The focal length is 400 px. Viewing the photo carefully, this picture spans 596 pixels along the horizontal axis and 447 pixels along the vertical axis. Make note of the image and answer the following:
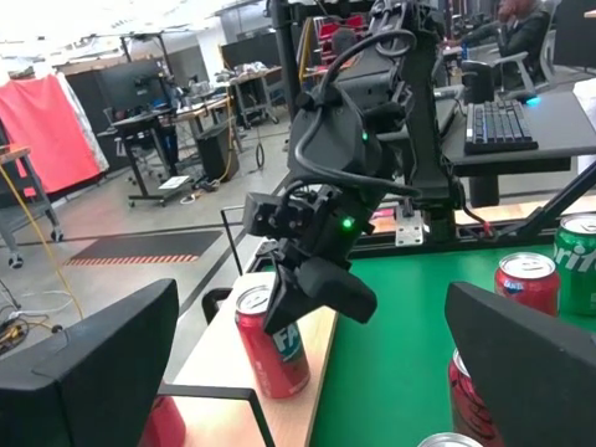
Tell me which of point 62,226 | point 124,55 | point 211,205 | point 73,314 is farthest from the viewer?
point 124,55

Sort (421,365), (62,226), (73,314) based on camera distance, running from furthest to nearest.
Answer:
(62,226)
(73,314)
(421,365)

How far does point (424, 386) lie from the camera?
492mm

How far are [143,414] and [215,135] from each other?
4667 mm

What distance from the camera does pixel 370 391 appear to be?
0.50 metres

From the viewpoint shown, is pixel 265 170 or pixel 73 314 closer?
pixel 73 314

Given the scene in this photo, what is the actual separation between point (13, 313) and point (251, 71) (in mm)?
4067

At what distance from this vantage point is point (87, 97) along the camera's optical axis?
514.9 cm

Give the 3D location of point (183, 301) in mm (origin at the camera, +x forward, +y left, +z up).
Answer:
(2449, 713, -480)

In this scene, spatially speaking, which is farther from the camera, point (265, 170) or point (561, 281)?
point (265, 170)

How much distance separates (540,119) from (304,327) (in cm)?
98.7

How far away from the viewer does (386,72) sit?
1.280ft

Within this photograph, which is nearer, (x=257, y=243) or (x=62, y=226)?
(x=257, y=243)

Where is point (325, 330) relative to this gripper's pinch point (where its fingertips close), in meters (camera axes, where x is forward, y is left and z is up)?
(0.447, -0.034, -0.128)

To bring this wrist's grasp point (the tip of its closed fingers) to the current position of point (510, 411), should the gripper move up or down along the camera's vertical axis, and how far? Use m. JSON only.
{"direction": "down", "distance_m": 0.019}

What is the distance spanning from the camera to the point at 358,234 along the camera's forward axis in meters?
0.38

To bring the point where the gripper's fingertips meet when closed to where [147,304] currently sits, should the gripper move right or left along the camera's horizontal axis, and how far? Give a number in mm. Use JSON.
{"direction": "left", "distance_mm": 37}

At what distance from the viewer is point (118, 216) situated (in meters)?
4.27

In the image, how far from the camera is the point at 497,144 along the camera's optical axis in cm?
98.2

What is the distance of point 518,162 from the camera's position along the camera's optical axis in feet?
3.16

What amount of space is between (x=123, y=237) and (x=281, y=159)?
207.9cm

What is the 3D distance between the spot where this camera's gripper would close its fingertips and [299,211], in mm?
248

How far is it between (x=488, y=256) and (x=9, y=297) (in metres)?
3.50

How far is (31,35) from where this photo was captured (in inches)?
190.26

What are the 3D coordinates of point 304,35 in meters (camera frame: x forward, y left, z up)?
(1.179, -0.018, 0.550)

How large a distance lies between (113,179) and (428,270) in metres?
5.84

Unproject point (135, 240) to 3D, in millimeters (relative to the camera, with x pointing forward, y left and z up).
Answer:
(3555, 1467, -152)
